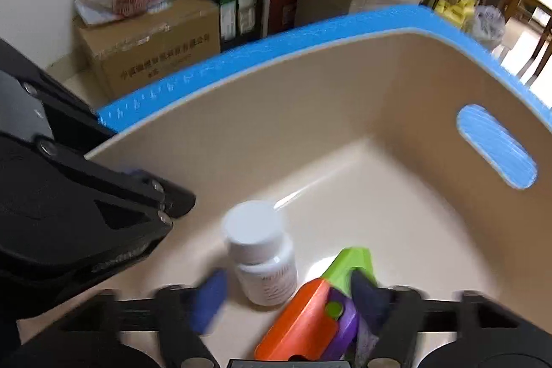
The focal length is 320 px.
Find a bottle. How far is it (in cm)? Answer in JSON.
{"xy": [260, 244], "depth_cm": 15.7}
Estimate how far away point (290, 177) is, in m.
0.247
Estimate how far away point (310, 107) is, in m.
0.198
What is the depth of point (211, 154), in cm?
17.0
